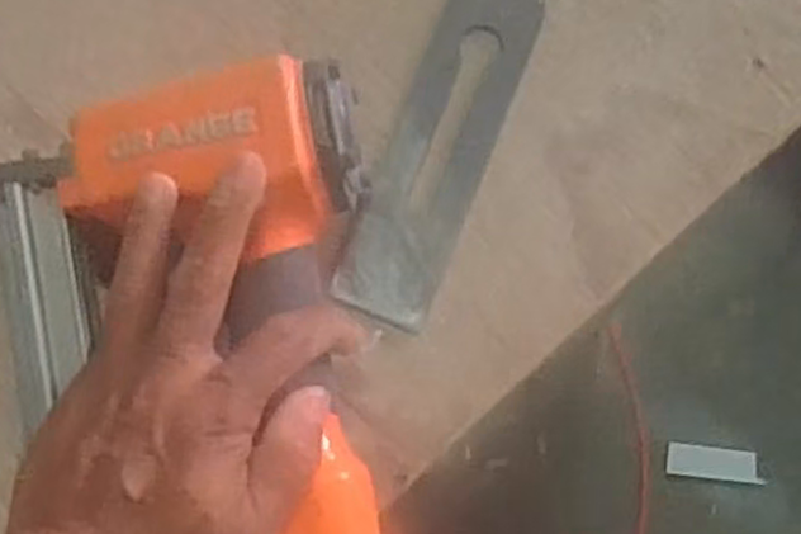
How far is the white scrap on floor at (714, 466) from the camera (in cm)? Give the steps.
Edges: (665, 467), (764, 479)
Actual span ≈ 11.8 cm
Apparent span = √((764 − 665)² + (479 − 467)²) = 100 px
Focal length ≈ 1010 px
Distance = focal length × actual span / apparent span = 1010 × 11.8 / 100 = 119.2 cm
